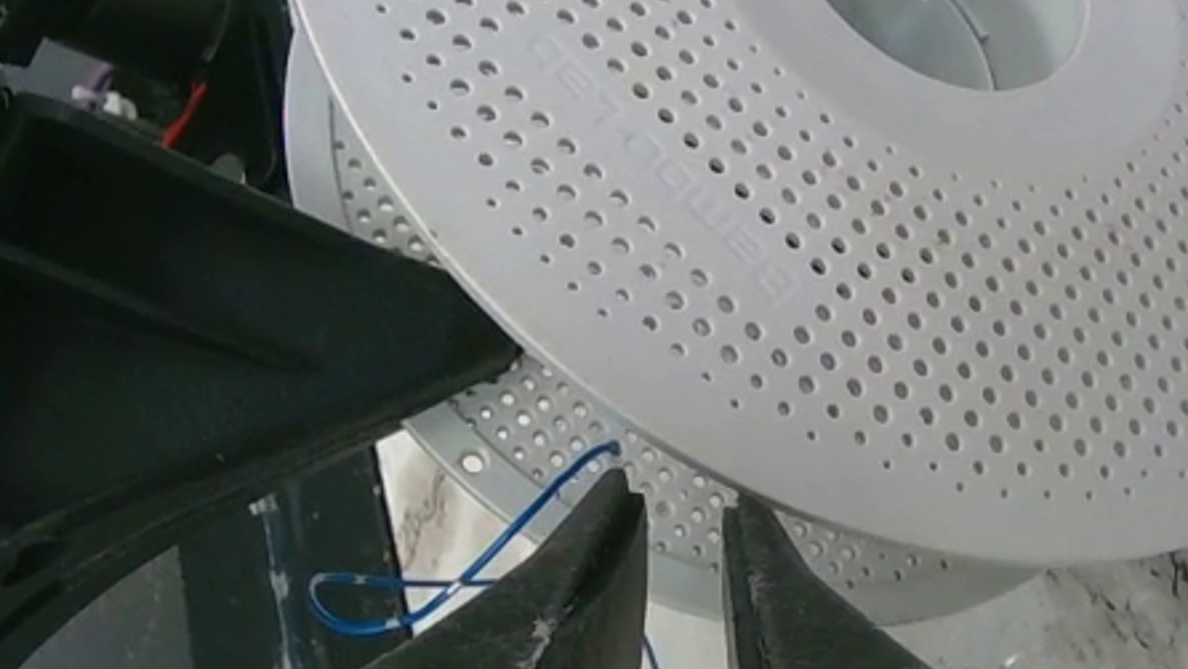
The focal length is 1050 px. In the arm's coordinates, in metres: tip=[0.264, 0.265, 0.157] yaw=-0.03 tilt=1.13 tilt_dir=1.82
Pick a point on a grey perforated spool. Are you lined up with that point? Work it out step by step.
Grey perforated spool: pixel (1072, 310)
Going straight down, the gripper lands at: (986, 534)
Gap right in the picture: about 0.052 m
Gap up in the picture: about 0.027 m
Picture right, in the arm's axes = (cos(yaw), sin(yaw)) = (cos(-0.03), sin(-0.03)) = (1.000, -0.030)
Picture up, in the arm's axes = (-sin(yaw), cos(yaw)) = (0.030, 1.000)
Move = gap right * picture right + gap up * picture up = 0.052 * (1.000, -0.030) + 0.027 * (0.030, 1.000) = (0.053, 0.025) m
Target = tip + move = (0.264, 0.265) + (0.053, 0.025) = (0.317, 0.290) m
Length of the move = sqrt(0.053^2 + 0.025^2) = 0.059 m
Lined up (within 0.02 m)? 0.059 >= 0.02, so no
